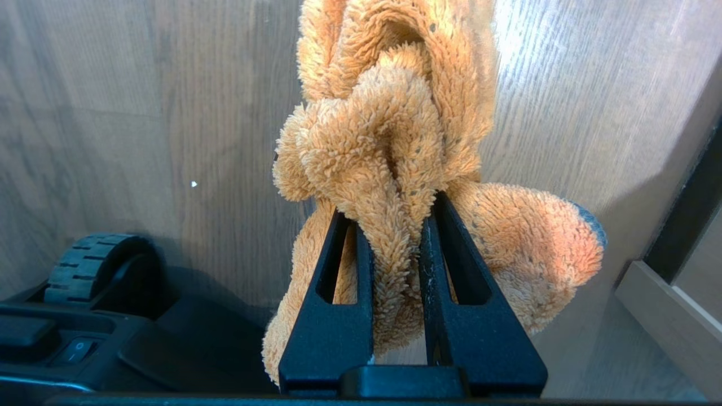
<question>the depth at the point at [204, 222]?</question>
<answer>49.4 centimeters</answer>
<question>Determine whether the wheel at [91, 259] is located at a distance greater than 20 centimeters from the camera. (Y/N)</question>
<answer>Y</answer>
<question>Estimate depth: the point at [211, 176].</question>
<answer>46.4 centimeters</answer>
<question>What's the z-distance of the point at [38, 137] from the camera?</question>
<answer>45.5 centimeters</answer>
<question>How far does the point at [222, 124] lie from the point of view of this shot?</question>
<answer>43.5 centimeters</answer>
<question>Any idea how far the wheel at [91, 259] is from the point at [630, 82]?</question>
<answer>63.0 centimeters</answer>
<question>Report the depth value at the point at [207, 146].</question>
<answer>44.8 centimeters</answer>
